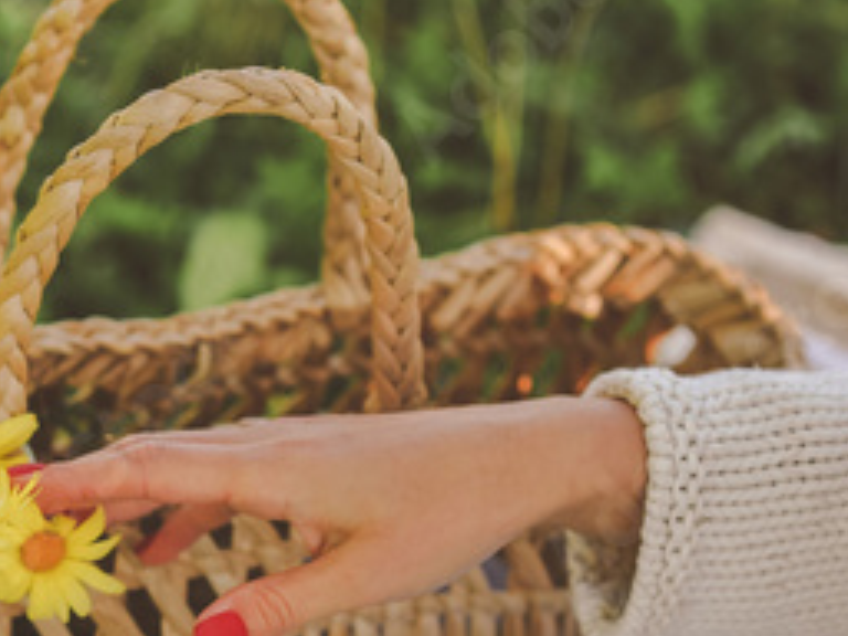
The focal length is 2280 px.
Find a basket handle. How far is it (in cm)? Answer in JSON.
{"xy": [170, 120], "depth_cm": 70.3}
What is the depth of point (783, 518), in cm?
73.0
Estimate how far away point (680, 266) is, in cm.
86.4
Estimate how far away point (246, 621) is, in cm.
70.0
